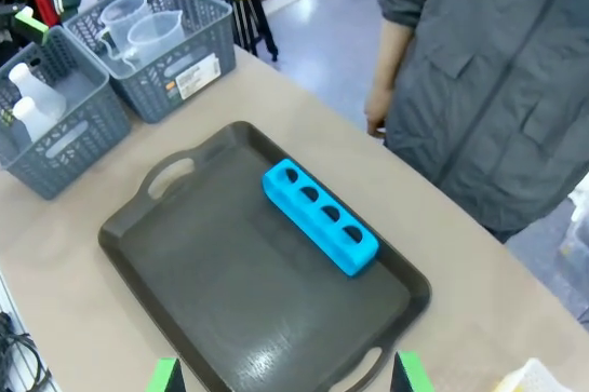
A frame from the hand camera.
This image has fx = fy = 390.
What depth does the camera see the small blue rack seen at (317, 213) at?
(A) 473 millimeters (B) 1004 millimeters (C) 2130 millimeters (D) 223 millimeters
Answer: (A) 473 millimeters
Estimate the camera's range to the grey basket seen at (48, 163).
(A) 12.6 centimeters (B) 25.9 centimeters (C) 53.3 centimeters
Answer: (C) 53.3 centimeters
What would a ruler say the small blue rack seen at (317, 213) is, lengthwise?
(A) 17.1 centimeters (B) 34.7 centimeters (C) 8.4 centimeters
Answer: (A) 17.1 centimeters
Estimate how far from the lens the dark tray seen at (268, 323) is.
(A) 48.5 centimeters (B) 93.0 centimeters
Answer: (A) 48.5 centimeters
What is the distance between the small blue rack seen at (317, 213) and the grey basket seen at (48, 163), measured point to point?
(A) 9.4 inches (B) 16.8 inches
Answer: (B) 16.8 inches
